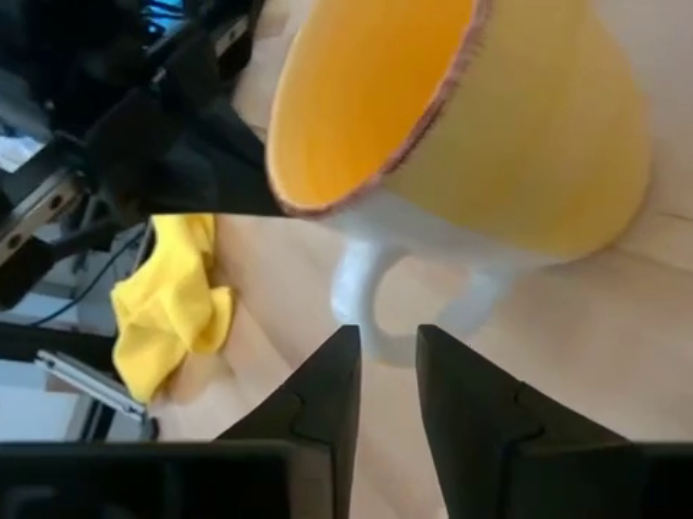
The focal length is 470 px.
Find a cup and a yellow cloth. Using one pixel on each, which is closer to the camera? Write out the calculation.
Cup: pixel (458, 137), depth ≈ 8.9 cm
Yellow cloth: pixel (172, 310), depth ≈ 39.5 cm
Comparison: 8.9 < 39.5
Closer: cup
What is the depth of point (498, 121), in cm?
9.1
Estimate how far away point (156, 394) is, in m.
0.511
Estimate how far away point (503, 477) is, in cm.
6.5
